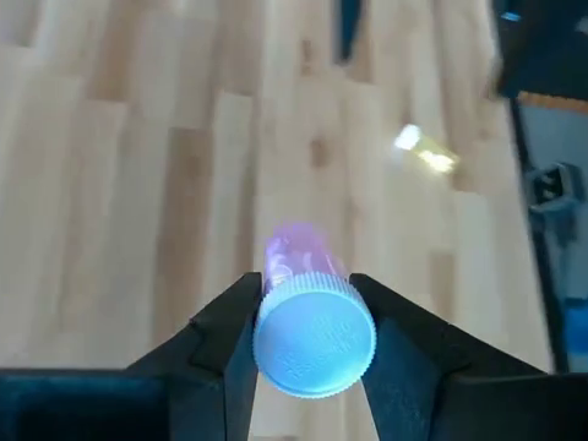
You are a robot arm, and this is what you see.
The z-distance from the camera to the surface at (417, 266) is 40.6 cm.
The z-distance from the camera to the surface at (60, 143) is 34.2 cm.
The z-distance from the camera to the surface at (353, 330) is 7.9 cm.
